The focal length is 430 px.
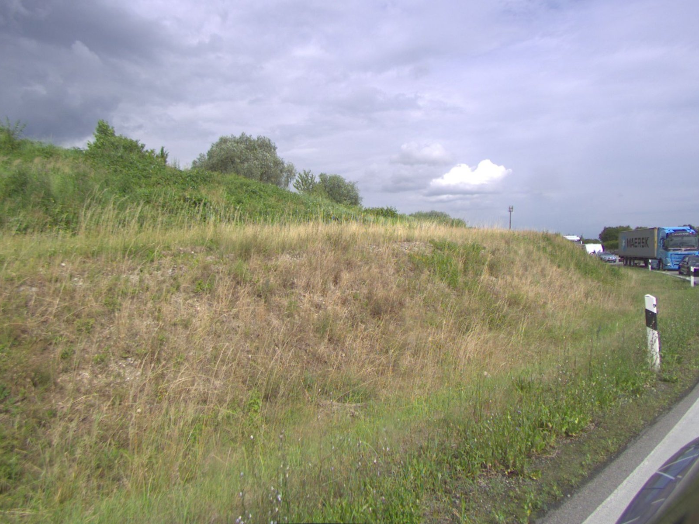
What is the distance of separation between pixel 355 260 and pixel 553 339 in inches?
180

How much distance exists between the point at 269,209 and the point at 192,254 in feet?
31.6

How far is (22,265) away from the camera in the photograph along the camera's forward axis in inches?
215

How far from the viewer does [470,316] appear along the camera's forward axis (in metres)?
9.46

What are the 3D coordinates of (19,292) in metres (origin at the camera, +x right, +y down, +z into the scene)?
(-3.96, 0.36, 4.96)

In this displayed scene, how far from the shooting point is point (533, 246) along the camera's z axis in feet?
66.3

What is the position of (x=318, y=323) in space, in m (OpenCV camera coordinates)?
(-0.51, 0.96, 7.01)

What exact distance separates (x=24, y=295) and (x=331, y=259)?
551cm

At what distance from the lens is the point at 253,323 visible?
6376 mm

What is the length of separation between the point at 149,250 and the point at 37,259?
1.74m

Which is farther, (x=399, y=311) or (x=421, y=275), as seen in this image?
(x=421, y=275)

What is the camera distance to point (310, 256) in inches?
344

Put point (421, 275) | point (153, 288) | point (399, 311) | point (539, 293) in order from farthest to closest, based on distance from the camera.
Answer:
point (539, 293), point (421, 275), point (399, 311), point (153, 288)

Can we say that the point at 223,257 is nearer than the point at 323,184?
Yes

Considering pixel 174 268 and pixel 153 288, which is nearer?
pixel 153 288

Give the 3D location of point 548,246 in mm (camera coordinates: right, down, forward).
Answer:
(10133, -739, 22841)

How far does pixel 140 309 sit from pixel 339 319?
3272 millimetres

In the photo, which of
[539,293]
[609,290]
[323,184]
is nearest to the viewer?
[539,293]

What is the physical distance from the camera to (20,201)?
1090cm

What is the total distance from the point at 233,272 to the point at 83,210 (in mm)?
7578

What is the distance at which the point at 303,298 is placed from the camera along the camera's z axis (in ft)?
25.2

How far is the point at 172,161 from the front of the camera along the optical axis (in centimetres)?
2487

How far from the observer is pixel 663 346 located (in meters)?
7.62
